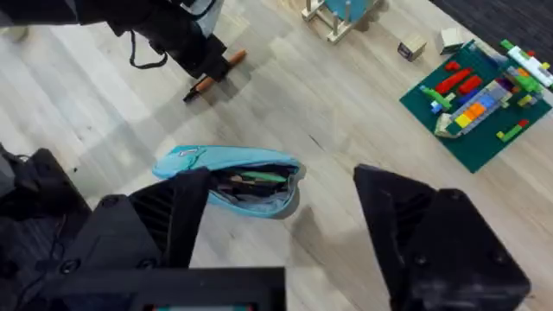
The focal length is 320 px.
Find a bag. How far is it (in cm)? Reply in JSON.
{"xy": [254, 172], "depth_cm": 50.2}
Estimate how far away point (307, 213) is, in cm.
51.5
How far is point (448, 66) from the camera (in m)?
0.514
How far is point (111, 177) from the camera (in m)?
0.584
